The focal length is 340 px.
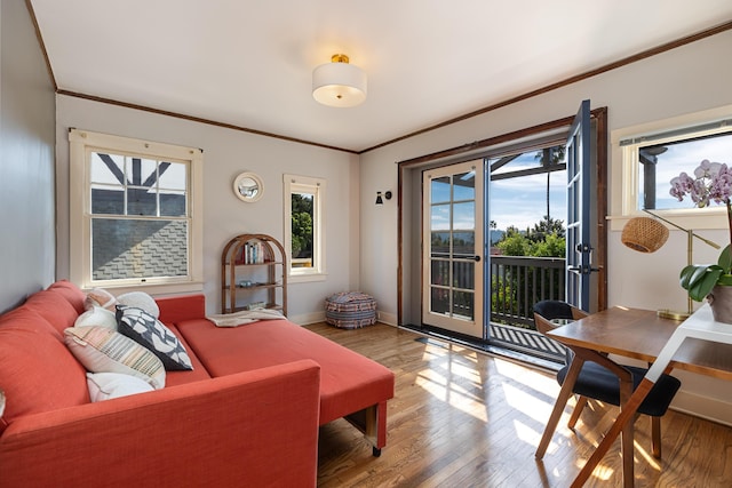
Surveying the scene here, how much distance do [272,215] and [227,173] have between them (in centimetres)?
72

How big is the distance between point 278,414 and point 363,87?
2.12 metres

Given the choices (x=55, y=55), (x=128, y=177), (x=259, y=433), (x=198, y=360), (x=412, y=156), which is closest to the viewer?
(x=259, y=433)

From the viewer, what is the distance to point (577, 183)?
2508 mm

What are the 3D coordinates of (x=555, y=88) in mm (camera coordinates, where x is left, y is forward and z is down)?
(-1613, 2873, -1326)

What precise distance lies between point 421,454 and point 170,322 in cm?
222

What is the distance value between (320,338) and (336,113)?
2363mm

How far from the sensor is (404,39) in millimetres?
2242

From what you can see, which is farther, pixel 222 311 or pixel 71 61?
pixel 222 311

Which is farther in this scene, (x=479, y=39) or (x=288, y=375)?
(x=479, y=39)

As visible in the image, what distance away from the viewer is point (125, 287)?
3.33 m

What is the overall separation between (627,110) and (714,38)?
55cm

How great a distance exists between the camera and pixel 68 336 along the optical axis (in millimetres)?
1299

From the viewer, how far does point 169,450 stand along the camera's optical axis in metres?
1.02

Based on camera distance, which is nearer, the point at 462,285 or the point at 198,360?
the point at 198,360

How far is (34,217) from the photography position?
82.2 inches

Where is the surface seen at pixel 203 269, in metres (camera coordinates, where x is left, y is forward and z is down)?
(1.82, 3.77, 0.28)

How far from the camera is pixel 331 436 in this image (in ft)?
6.38

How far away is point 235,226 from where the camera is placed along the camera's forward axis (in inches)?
158

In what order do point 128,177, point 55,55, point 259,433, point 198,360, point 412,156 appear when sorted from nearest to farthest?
point 259,433 → point 198,360 → point 55,55 → point 128,177 → point 412,156

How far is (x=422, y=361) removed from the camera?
10.3 ft

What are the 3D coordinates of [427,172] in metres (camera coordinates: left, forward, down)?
(-0.78, 4.29, -0.92)

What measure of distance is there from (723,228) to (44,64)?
15.5 feet
